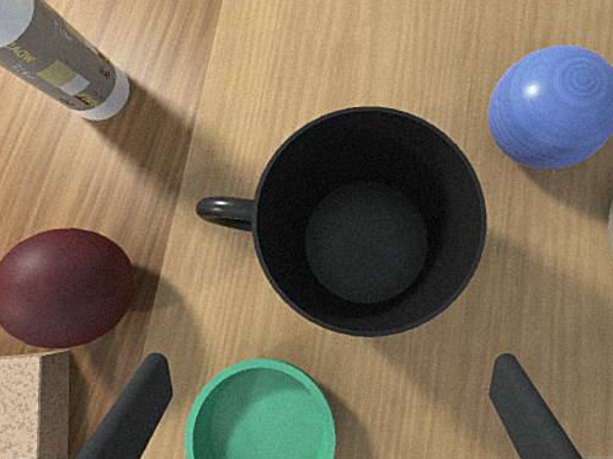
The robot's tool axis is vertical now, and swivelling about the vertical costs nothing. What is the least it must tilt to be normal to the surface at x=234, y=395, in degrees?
0

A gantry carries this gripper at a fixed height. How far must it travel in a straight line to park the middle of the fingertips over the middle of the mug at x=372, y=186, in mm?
56

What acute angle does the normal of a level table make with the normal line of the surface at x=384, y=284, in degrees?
0

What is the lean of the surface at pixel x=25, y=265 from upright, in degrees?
70

